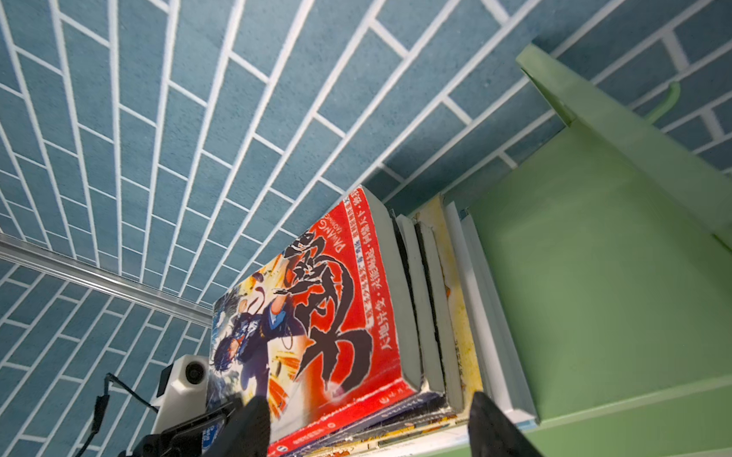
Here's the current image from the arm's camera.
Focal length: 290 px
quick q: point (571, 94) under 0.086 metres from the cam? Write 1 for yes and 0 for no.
0

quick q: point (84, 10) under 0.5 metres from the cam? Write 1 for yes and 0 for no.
1

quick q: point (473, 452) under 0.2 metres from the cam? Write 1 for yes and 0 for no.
1

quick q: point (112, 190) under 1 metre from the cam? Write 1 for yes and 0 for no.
1

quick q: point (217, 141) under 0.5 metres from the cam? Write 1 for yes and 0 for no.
1

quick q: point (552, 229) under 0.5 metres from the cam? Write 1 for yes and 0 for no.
1

